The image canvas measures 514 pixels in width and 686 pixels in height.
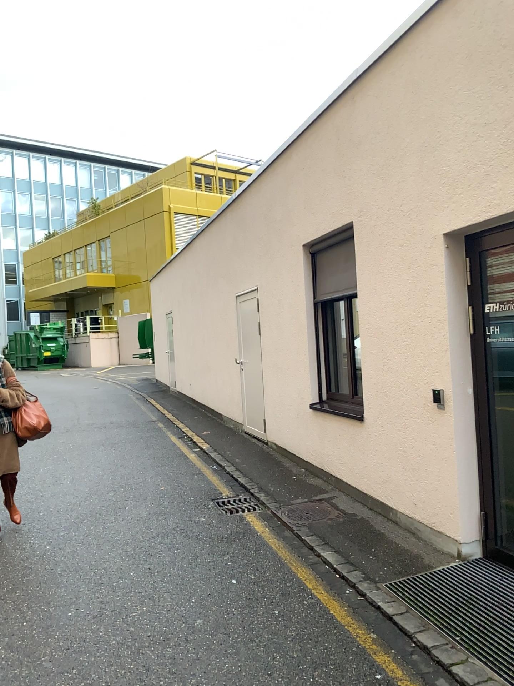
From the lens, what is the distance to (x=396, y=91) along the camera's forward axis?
4.22 metres

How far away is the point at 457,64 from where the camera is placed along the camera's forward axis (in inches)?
139

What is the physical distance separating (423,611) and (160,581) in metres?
1.63

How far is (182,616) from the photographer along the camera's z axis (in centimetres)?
325

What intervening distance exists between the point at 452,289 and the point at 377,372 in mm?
1176

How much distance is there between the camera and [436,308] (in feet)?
12.7

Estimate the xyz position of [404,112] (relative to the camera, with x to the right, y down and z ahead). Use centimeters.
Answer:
(107, -161, 412)

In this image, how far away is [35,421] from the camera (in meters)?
4.67

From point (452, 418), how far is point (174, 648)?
2226 millimetres

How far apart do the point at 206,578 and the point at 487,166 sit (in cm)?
308

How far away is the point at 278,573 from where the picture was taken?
3771mm

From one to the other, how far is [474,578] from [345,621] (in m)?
0.94

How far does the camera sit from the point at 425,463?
4.09m

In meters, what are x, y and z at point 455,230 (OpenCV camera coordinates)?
(1.26, -0.66, 3.60)

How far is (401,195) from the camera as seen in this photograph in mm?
4195

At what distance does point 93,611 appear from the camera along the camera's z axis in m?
3.32

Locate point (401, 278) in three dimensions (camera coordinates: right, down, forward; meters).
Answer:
(1.09, -0.43, 4.27)

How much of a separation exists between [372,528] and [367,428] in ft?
2.72
